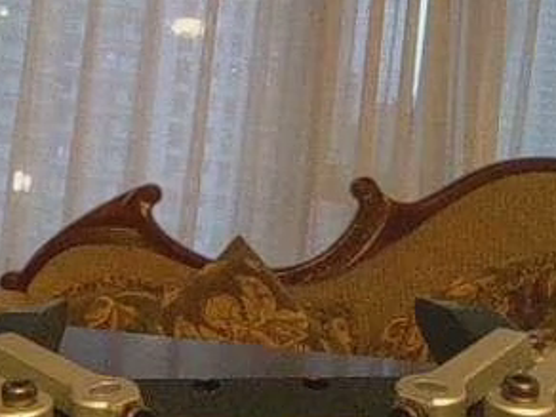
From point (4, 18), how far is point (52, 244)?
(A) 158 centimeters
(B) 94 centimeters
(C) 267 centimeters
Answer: B
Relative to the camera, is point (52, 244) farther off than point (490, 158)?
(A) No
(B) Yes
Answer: A
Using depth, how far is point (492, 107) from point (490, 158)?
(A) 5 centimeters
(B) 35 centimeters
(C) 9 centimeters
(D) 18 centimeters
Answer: D
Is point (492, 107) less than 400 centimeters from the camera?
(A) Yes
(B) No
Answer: A
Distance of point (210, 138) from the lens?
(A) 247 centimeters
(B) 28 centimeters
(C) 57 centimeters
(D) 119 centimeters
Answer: A
